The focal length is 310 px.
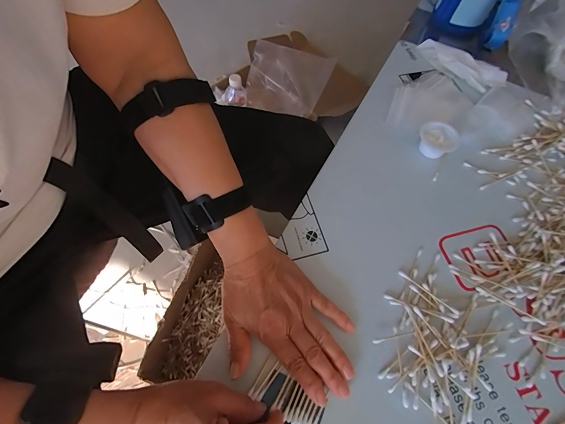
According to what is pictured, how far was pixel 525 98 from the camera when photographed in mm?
490

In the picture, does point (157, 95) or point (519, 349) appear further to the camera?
point (519, 349)

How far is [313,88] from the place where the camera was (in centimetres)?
95.5

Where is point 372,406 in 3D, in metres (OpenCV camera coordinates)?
(0.088, 0.190, 0.300)

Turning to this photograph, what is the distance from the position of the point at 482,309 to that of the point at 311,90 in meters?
0.794

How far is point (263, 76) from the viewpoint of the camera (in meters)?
1.025

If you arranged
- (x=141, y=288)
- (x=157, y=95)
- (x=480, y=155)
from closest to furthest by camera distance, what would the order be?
(x=157, y=95)
(x=480, y=155)
(x=141, y=288)

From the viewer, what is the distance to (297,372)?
11.63 inches

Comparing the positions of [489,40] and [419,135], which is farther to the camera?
[489,40]

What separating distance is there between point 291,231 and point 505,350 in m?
0.265

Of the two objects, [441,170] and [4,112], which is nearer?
[4,112]

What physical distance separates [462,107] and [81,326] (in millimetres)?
580

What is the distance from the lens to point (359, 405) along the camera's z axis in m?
0.300

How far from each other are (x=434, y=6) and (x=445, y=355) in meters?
0.649

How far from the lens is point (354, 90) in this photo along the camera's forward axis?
47.14 inches

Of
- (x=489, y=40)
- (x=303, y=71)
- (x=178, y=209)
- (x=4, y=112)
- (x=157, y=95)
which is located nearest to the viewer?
(x=4, y=112)

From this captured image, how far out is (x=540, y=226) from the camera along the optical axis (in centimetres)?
38.9

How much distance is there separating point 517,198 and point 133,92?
0.478 m

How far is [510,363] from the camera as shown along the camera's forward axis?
32.4cm

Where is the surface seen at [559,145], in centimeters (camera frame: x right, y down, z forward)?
(40.5, -9.7, 44.8)

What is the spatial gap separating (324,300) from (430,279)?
13.0cm

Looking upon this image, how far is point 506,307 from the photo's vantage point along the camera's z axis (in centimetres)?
34.4

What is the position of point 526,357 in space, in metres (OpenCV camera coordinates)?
(0.259, 0.155, 0.325)
